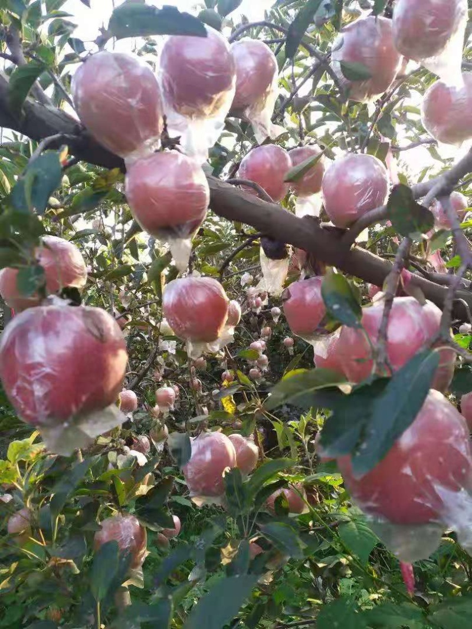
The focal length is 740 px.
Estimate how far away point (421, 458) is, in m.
0.548
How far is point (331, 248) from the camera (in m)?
0.825
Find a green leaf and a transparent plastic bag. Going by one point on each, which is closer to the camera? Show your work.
Green leaf: pixel (395, 410), depth ≈ 50.7 cm
Transparent plastic bag: pixel (197, 89), depth ≈ 73.0 cm
Depths: 50.7 < 73.0
Closer: green leaf
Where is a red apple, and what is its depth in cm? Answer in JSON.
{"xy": [119, 102], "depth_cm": 68.3}
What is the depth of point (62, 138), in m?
0.722
